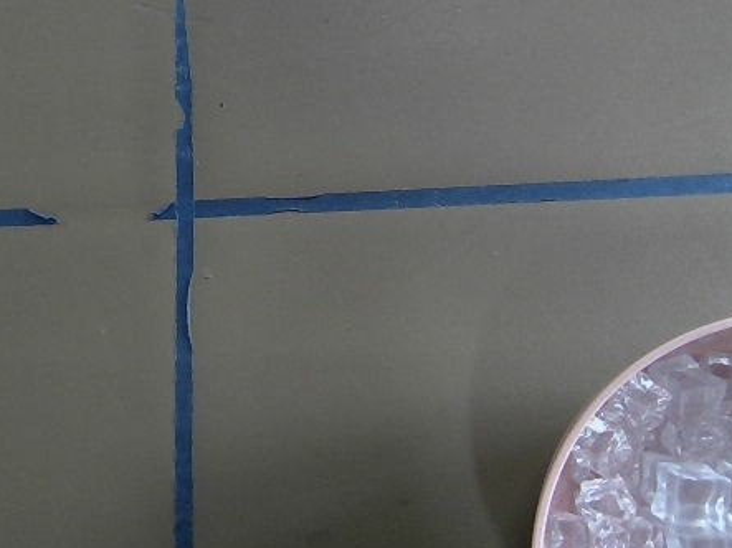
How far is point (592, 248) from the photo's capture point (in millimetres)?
400

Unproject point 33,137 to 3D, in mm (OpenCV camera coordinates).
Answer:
(-189, -77, 418)

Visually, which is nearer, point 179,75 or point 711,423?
point 711,423

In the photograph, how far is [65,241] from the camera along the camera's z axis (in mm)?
414

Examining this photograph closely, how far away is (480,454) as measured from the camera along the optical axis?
1.299 ft

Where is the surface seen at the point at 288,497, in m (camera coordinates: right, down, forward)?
(-0.040, 0.116, 0.399)

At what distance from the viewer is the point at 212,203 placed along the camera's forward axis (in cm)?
41.1

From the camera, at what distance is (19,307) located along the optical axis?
41.3 centimetres

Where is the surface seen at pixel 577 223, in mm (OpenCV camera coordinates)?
(108, -26, 401)

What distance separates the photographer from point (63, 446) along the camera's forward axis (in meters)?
0.407

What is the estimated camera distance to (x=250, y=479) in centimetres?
40.1

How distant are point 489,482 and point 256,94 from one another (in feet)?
0.779

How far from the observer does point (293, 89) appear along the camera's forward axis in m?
0.412

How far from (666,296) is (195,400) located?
0.810 ft

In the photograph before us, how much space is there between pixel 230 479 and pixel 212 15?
254 mm

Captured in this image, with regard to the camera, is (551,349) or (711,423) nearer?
(711,423)

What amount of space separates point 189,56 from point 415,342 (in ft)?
0.659

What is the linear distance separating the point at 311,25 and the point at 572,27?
0.455 feet

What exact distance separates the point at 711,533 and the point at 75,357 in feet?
1.041

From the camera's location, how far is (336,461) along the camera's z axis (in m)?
0.399

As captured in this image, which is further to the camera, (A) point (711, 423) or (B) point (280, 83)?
(B) point (280, 83)
